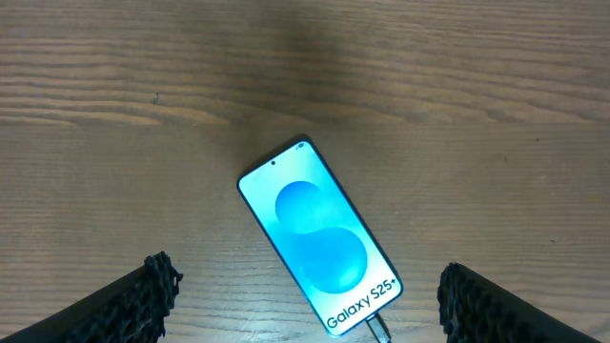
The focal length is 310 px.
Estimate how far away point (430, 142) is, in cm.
28.5
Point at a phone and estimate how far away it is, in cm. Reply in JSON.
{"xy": [327, 248], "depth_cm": 25.9}
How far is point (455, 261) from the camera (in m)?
0.274
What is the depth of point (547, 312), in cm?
27.3
